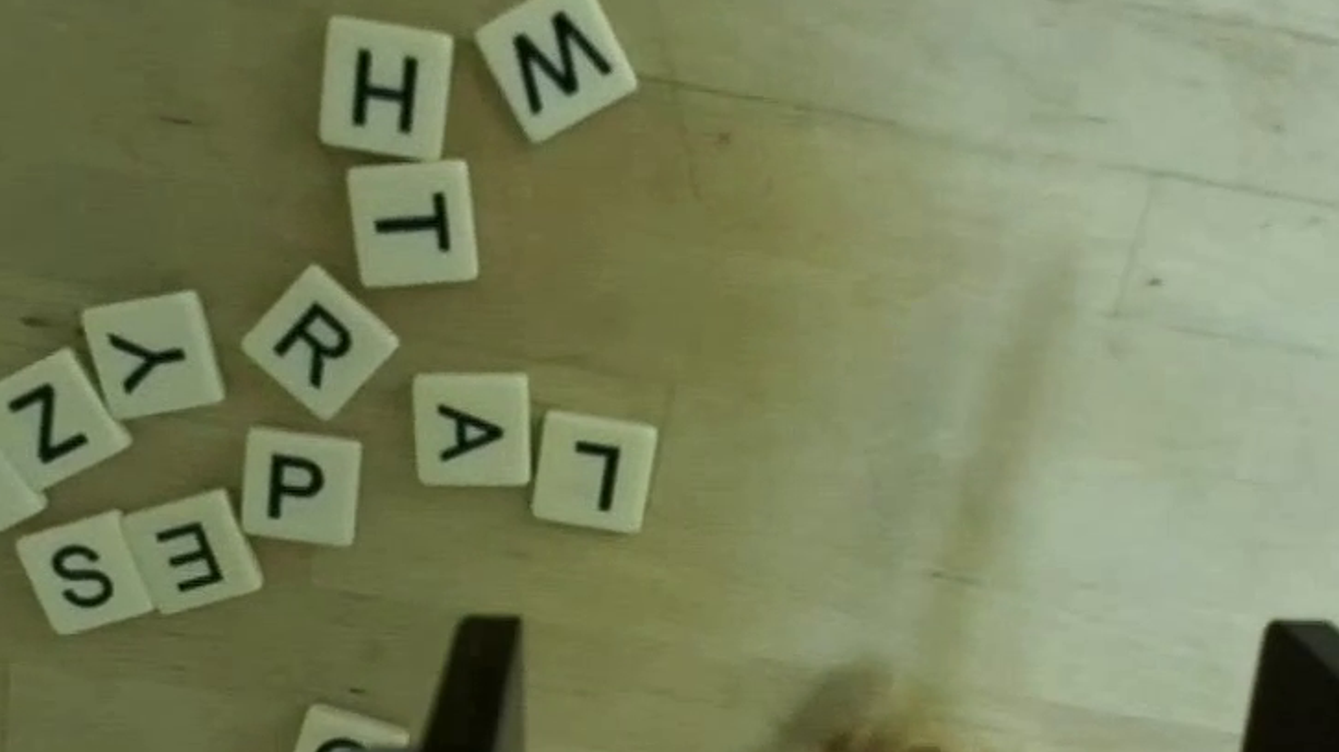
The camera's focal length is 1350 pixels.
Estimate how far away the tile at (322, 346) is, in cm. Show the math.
Actual span ≈ 1.9 cm
Endpoints: (276, 304), (364, 383)
Span in the image = √((364 - 276)² + (383 - 304)²) = 118 px
Depth = focal length × actual span / span in the image = 1350 × 1.9 / 118 = 21.7 cm
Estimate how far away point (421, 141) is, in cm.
20.8
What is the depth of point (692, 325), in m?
0.222
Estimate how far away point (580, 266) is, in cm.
21.8
